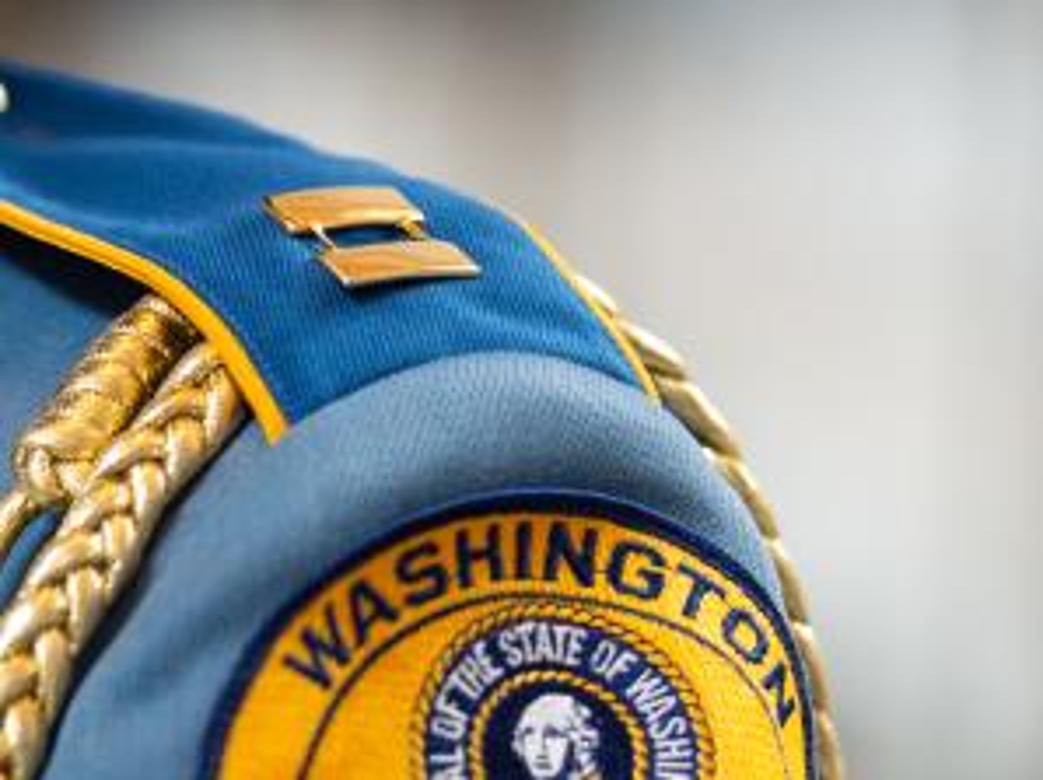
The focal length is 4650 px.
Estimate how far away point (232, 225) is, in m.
0.779
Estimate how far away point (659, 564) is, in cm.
74.5
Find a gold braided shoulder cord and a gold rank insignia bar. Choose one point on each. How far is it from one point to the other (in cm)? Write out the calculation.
Gold braided shoulder cord: pixel (796, 617), depth: about 84.2 cm
Gold rank insignia bar: pixel (365, 218), depth: about 78.1 cm
Offset across the image: about 9.9 cm
Depth offset = 84.2 - 78.1 = 6.1 cm
Straight-line distance = sqrt(offset across the image^2 + depth offset^2) = sqrt(9.9^2 + 6.1^2) = 11.6 cm
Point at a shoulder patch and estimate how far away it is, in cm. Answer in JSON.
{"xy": [526, 757], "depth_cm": 72.7}
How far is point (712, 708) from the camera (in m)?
0.740
